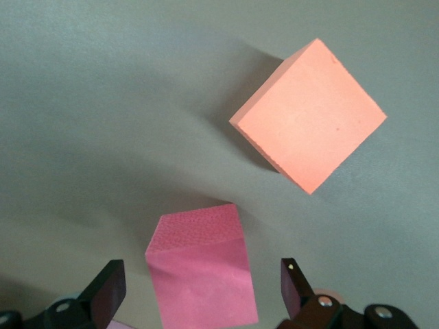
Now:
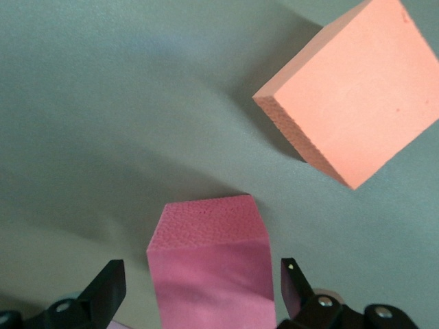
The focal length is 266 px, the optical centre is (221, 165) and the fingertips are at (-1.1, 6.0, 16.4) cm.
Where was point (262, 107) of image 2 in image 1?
[237, 129]
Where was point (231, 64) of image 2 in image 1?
[209, 95]
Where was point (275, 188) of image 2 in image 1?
[254, 196]
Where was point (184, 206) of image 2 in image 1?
[176, 216]
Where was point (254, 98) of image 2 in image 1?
[230, 122]
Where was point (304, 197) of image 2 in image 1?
[280, 203]
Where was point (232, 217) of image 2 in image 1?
[216, 223]
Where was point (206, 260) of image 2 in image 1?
[194, 259]
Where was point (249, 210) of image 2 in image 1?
[231, 216]
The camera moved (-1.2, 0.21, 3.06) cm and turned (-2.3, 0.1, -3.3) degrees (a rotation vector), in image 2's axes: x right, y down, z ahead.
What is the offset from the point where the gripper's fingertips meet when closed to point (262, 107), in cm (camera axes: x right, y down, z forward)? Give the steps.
In image 1: (237, 129)
Lens distortion: small
Corrected for the turn = (237, 129) rotated by (2.3, -0.1, 3.3) degrees = (239, 119)
Disparity in x = 239 - 262 = -23 px
Pixels from centre = 239 - 221 = 18 px
Depth = (focal length * move right - pixels from centre * move ahead) / disparity = (266 * (-1.2) - 18 * 3.06) / (-23) = (-319.2 - 55.08) / (-23) = -374.28 / (-23) = 16.3 cm
Right of the camera = (x - centre x) * depth / focal length = (262 - 221) * 16.3 / 266 = 2.5 cm
Down from the camera = (y - centre y) * depth / focal length = (107 - 165) * 16.3 / 266 = -3.6 cm
From the fingertips = (right, down, depth) - fingertips = (2.5, -3.6, 16.3) - (-1.1, 6.0, 16.4) = (3.6, -9.6, -0.1) cm
Would closing now pinch that exact spot? no
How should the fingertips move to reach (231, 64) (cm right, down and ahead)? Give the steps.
In image 1: (209, 95)
Lens distortion: small
Corrected for the turn = (209, 95) rotated by (2.3, -0.1, 3.3) degrees = (213, 83)
Disparity in y = 83 - 64 = 19 px
Pixels from centre = 83 - 165 = -82 px
Depth = (focal length * move down - pixels from centre * move ahead) / disparity = (266 * 0.21 - (-82) * 3.06) / 19 = (55.86 - (-250.92)) / 19 = 306.78 / 19 = 16.1 cm
Right of the camera = (x - centre x) * depth / focal length = (231 - 221) * 16.1 / 266 = 0.6 cm
Down from the camera = (y - centre y) * depth / focal length = (64 - 165) * 16.1 / 266 = -6.1 cm
From the fingertips = (right, down, depth) - fingertips = (0.6, -6.1, 16.1) - (-1.1, 6.0, 16.4) = (1.7, -12.1, -0.3) cm
Would closing now pinch that exact spot? no
